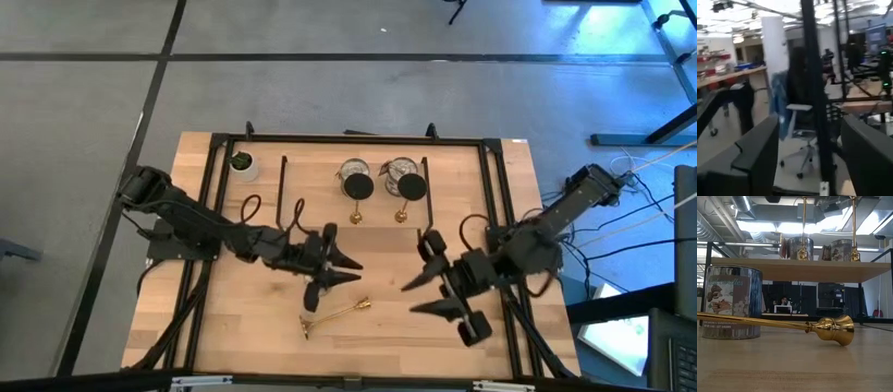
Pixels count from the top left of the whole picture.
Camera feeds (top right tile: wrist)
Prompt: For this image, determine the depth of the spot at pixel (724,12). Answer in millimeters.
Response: Approximately 5212 millimeters.

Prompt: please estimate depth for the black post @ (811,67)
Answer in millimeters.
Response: About 612 millimeters from the camera.

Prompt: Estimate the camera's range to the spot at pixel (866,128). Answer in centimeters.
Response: Roughly 9.0 centimeters from the viewpoint.

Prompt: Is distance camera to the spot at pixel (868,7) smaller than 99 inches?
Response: No.

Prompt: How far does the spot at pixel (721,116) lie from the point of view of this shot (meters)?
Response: Close to 4.770 meters.

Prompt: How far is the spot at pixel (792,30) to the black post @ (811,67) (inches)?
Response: Close to 184.7 inches.

